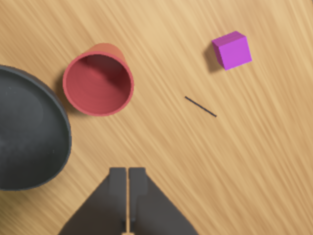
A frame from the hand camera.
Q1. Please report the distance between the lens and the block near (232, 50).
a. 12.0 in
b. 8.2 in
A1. a.

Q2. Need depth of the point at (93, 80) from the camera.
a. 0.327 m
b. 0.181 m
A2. a.

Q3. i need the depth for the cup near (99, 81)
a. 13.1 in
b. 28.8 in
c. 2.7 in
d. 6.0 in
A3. a.

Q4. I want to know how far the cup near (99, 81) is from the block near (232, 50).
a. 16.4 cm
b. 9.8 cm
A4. a.

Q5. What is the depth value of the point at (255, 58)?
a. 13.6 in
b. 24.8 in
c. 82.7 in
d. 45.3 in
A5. a.

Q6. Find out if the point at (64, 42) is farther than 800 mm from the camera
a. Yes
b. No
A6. b.

